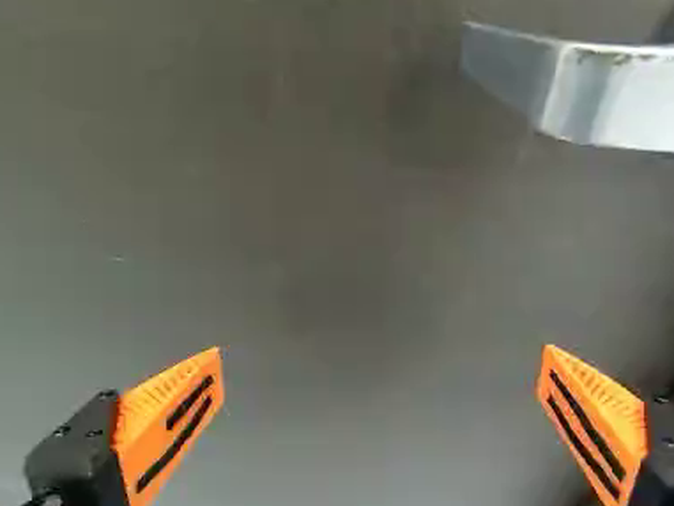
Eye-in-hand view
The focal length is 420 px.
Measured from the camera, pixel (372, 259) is 205 millimeters away.
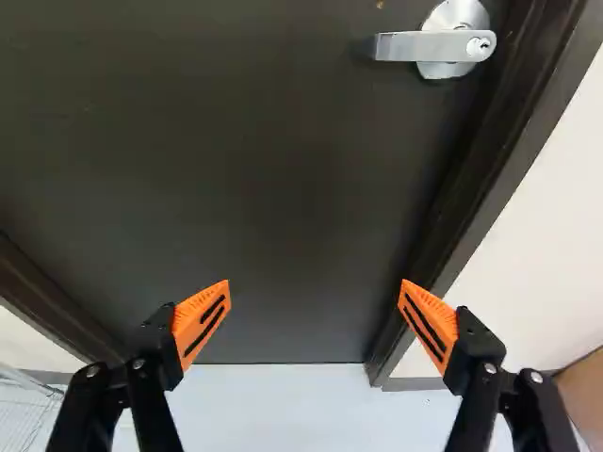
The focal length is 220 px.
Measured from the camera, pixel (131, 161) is 349 millimeters away.
